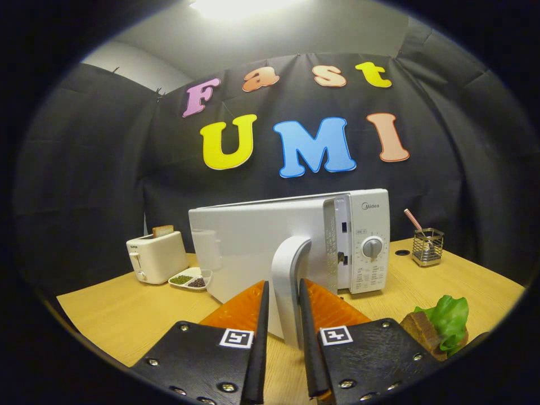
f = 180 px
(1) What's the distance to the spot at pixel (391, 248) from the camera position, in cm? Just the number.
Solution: 55.0
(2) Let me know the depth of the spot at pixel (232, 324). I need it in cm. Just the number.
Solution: 7.5
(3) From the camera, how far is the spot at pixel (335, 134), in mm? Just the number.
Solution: 721
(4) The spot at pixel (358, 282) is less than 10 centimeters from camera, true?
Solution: No.
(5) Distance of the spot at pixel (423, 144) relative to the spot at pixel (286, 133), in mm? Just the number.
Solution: 654
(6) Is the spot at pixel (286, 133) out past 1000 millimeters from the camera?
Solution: No.
